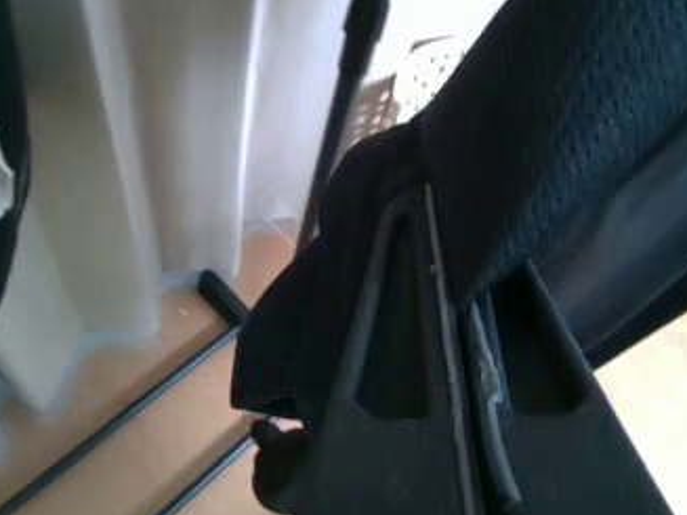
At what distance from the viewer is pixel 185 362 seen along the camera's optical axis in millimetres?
1205

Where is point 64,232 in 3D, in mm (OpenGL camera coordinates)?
(-336, 31, -843)

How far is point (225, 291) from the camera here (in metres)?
1.26

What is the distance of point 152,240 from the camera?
3.429ft

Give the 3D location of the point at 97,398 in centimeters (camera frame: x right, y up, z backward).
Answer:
(-40.4, -23.2, -115.6)

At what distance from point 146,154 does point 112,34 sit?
255mm

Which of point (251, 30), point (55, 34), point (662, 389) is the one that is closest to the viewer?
point (55, 34)

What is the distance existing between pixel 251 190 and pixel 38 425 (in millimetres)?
504

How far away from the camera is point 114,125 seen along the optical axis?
69.5 cm

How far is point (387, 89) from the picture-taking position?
3.887ft

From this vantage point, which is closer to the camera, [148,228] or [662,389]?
[148,228]

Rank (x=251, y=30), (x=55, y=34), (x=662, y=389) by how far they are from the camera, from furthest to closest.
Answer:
1. (x=662, y=389)
2. (x=251, y=30)
3. (x=55, y=34)

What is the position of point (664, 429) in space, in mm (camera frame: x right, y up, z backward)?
(629, -338, -1297)

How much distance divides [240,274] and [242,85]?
20.76 inches

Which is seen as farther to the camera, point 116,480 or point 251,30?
point 116,480

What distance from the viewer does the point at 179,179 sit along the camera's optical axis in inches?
37.42

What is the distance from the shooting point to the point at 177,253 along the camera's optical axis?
115.1 centimetres

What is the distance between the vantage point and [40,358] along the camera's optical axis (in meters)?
1.03

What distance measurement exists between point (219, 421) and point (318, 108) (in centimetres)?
54.5

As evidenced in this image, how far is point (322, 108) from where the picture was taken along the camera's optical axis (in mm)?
1051

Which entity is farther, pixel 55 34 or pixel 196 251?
pixel 196 251

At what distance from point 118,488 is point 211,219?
444mm

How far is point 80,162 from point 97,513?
607 mm
